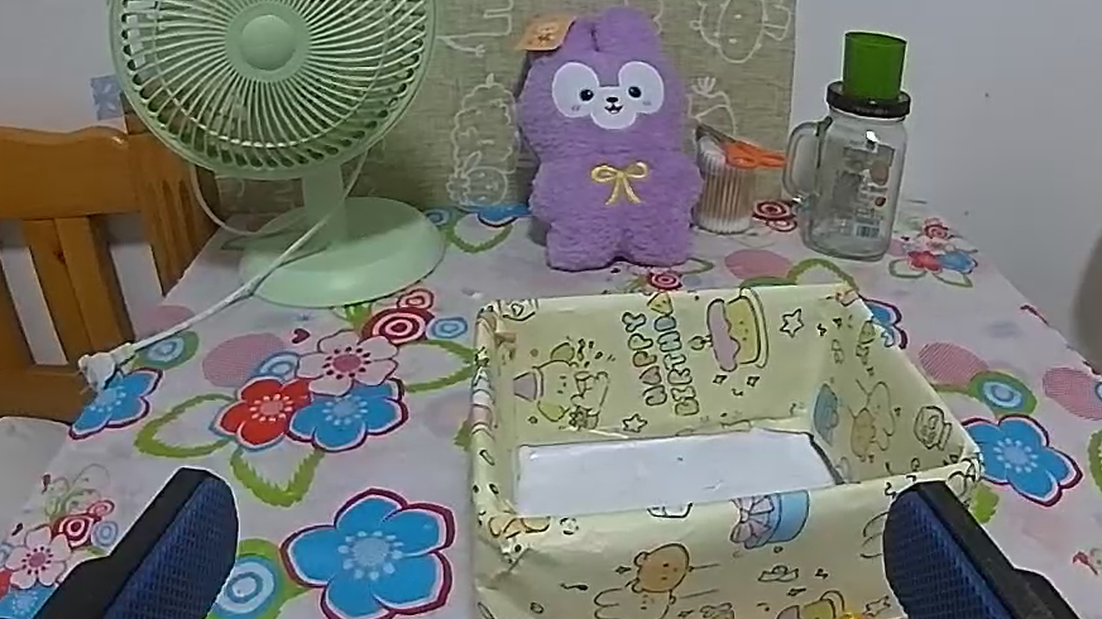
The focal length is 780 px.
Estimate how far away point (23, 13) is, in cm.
61.2
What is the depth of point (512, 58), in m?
0.681
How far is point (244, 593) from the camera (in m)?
0.322
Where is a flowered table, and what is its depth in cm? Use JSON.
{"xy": [348, 546], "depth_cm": 35.2}
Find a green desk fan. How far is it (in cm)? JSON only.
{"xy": [278, 78], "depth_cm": 44.8}
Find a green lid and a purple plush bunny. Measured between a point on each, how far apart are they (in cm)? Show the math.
Green lid: pixel (873, 67), depth ≈ 56.7 cm
Purple plush bunny: pixel (613, 161), depth ≈ 59.6 cm
Difference in the image plane ≈ 22.1 cm
Depth difference = 59.6 − 56.7 = 2.9 cm
Total distance = √(difference in the image plane² + depth difference²) = √(22.1² + 2.9²) = 22.3 cm
